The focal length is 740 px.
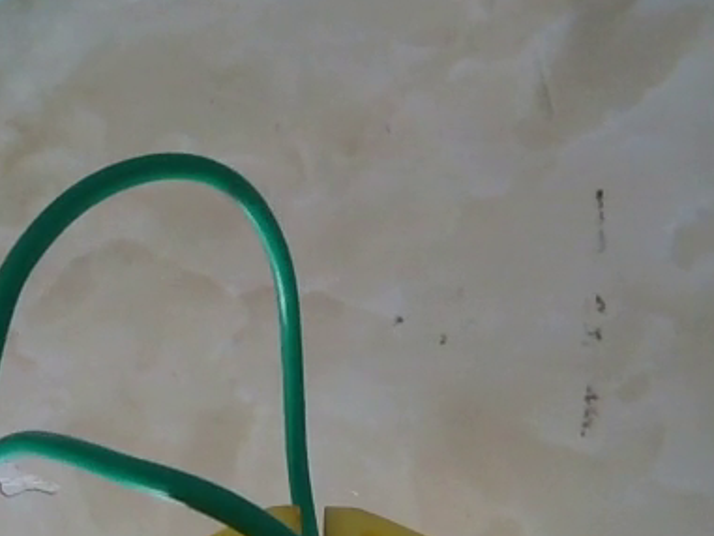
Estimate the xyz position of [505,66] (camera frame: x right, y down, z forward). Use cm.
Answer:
(2.4, -3.3, 12.1)

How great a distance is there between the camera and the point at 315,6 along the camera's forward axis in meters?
0.130

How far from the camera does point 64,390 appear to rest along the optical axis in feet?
0.471

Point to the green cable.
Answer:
(278,244)

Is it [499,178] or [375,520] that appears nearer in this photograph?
[375,520]

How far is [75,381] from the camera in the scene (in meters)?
0.143

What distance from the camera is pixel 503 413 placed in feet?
0.398

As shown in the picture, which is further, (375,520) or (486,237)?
(486,237)

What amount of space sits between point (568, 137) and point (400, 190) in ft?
0.092

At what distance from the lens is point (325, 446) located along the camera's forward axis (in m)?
0.129

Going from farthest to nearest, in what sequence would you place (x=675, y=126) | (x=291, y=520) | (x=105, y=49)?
1. (x=105, y=49)
2. (x=675, y=126)
3. (x=291, y=520)

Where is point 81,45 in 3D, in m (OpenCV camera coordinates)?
(-0.055, -0.044, 0.143)

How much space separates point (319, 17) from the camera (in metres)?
0.130

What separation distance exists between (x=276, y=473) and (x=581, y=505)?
0.169 ft

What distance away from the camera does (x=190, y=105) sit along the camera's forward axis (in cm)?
13.6

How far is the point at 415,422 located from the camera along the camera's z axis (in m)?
0.125

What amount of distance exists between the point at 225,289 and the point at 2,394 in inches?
2.20
